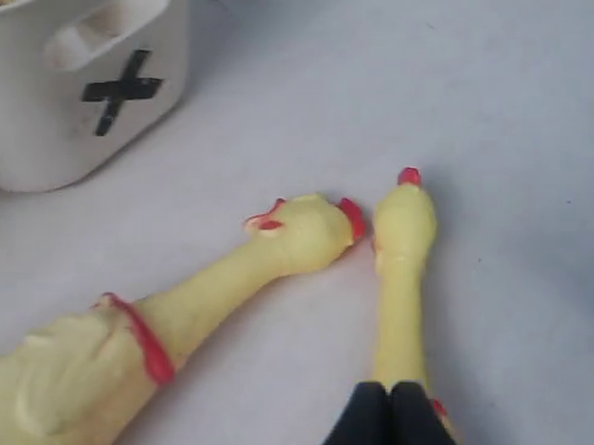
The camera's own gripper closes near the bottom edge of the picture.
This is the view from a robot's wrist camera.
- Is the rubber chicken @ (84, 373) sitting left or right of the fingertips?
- Left, I think.
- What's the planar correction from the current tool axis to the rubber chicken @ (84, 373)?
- The gripper should go 12.6 centimeters to the left and 5.9 centimeters down.
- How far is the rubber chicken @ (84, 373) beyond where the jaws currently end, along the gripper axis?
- Approx. 11.8 centimeters.
